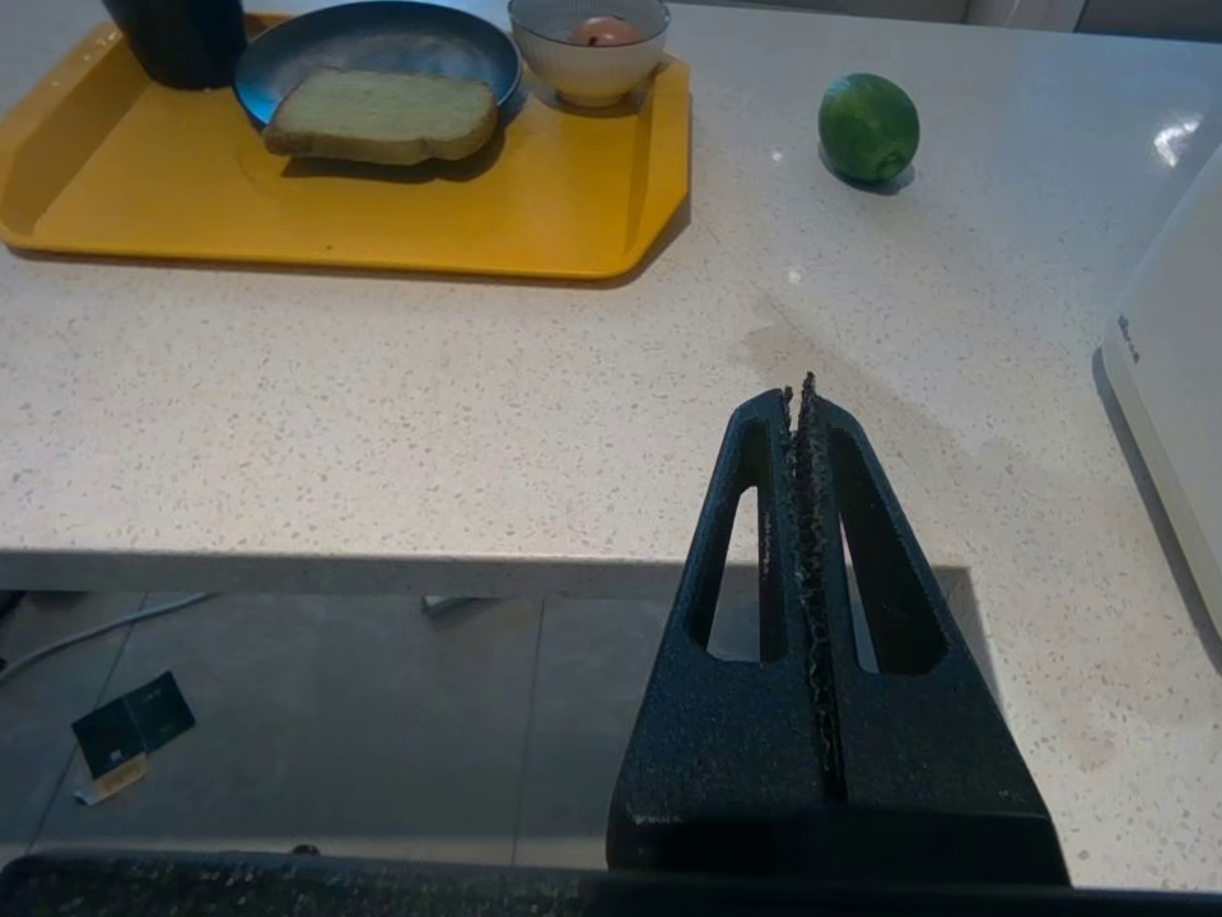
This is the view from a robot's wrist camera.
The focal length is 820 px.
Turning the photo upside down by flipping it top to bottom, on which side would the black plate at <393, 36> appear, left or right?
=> left
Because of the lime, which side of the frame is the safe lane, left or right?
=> left
